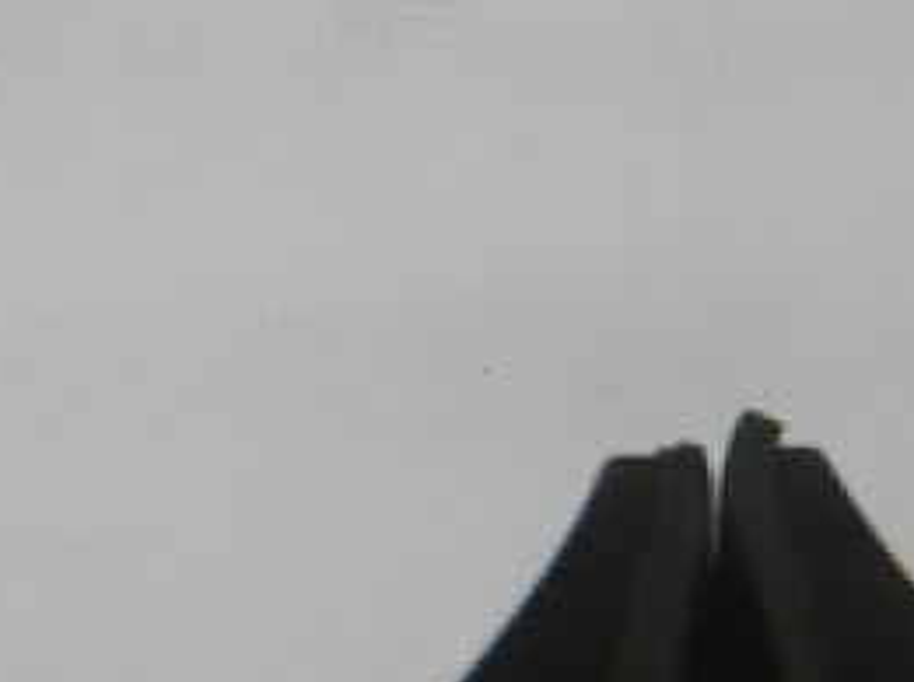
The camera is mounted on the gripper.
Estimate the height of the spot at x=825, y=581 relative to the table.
24.3 cm.
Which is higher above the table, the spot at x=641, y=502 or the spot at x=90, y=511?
The spot at x=641, y=502.
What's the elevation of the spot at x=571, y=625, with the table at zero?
24.4 cm.
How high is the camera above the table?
33.1 cm.
